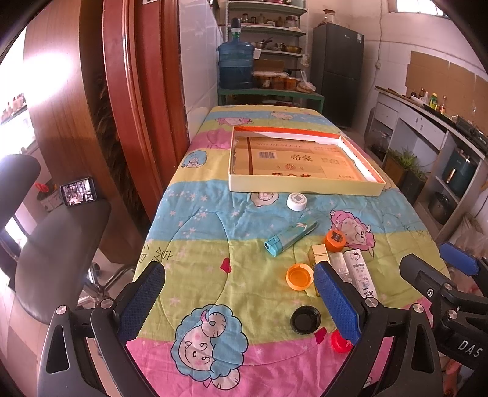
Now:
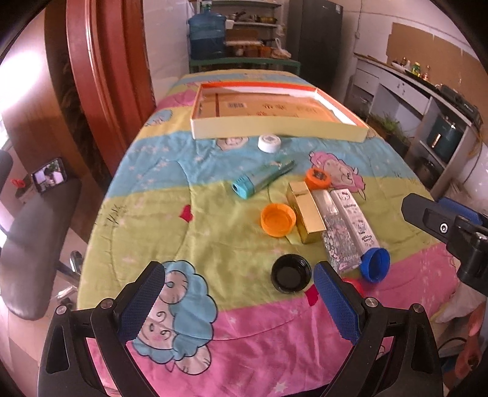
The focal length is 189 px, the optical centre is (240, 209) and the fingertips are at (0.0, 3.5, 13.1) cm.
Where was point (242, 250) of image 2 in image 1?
[270, 300]
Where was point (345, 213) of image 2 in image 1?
[354, 272]
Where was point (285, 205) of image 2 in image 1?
[306, 265]
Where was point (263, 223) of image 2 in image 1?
[288, 279]
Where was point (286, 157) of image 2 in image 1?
[311, 216]
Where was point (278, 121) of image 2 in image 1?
[306, 180]
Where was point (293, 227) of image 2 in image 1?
[310, 283]
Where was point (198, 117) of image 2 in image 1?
[235, 172]
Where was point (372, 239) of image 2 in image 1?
[372, 294]
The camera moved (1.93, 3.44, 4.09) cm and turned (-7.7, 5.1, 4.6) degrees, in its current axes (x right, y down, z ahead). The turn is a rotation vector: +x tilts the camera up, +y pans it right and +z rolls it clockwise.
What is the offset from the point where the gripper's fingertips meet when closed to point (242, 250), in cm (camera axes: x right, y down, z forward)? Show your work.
In image 1: (270, 300)
Lens distortion: too large to triangulate
Depth: about 15.2 cm
Right of the camera = (x - centre x) * depth / focal length = (242 - 240) * 15.2 / 189 = 0.2 cm
Down from the camera = (y - centre y) * depth / focal length = (250 - 209) * 15.2 / 189 = 3.3 cm
Offset = (right, down, depth) - fingertips = (0.2, 3.3, 15.2) - (0.0, 3.5, 13.1) = (0.2, -0.2, 2.1) cm
Between the fingers? no
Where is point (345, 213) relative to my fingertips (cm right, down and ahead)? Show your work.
In image 1: (354, 272)
Lens distortion: too large to triangulate
Depth: about 16.4 cm
Right of the camera: about 10.2 cm
Down from the camera: about 0.4 cm
Offset = (right, down, depth) - fingertips = (10.2, 0.4, 16.4) - (0.0, 3.5, 13.1) = (10.2, -3.1, 3.3) cm
Between the fingers? no
